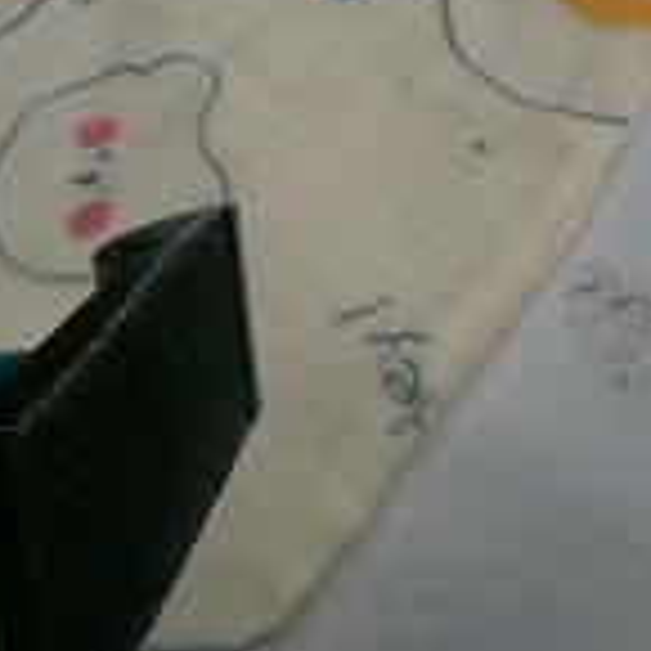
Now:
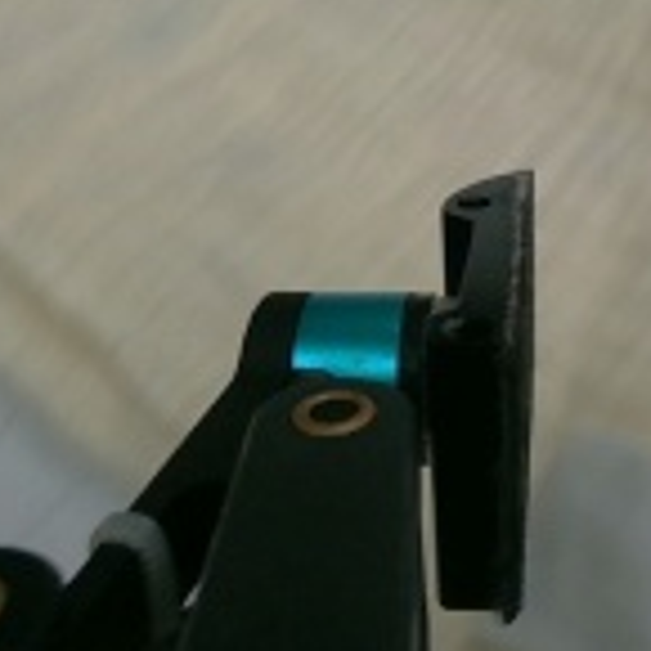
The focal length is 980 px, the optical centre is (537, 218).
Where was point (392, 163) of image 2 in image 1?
[48, 239]
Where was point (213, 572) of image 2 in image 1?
on the gripper
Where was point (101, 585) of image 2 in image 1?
on the gripper
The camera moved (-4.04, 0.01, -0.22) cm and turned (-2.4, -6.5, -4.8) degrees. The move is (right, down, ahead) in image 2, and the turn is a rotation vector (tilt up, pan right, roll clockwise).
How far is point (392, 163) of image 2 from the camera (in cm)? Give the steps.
Same point in image 1: (48, 239)
Lens distortion: small
Corrected for the turn = (48, 239) rotated by (2.4, 6.5, 4.8) degrees = (181, 163)
Disparity in x = 181 − 392 = -211 px
Pixels from centre = 181 − 537 = -356 px
Depth = (focal length × move right − pixels from centre × move ahead) ÷ disparity = (980 × (-4.04) − (-356) × (-0.22)) ÷ (-211) = (-3959.2 − 78.32) ÷ (-211) = -4037.52 ÷ (-211) = 19.1 cm
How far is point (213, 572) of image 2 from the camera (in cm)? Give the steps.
Same point in image 1: it moves with the camera, so can't triangulate
Depth ≈ 5.5 cm
